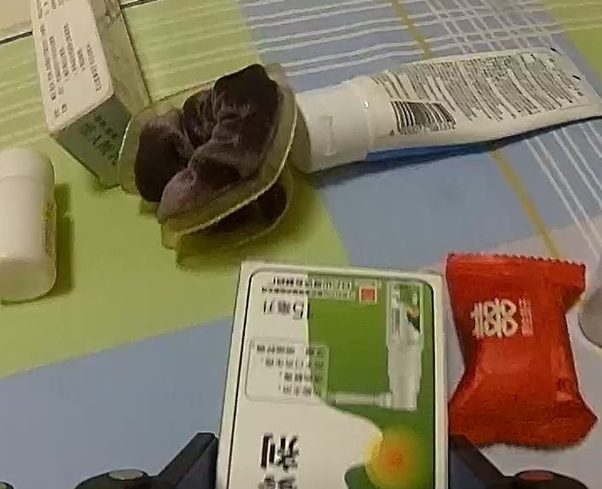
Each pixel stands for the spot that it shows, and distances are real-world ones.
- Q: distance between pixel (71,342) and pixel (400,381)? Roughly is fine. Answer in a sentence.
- That's roughly 11 centimeters.
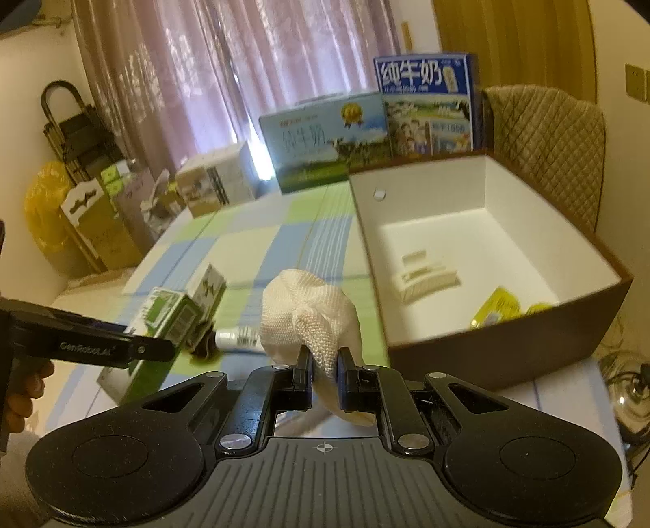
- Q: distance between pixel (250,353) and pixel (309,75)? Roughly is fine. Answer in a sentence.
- That's roughly 147 centimeters.
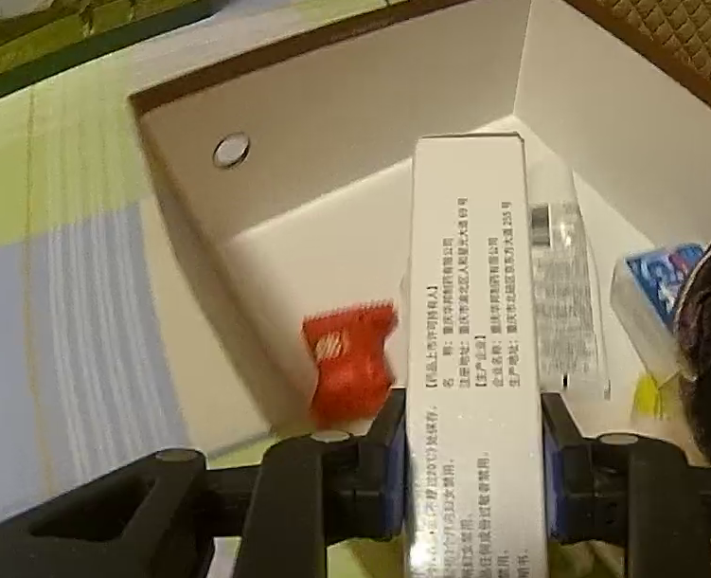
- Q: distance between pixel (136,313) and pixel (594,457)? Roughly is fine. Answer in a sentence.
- That's roughly 31 centimeters.
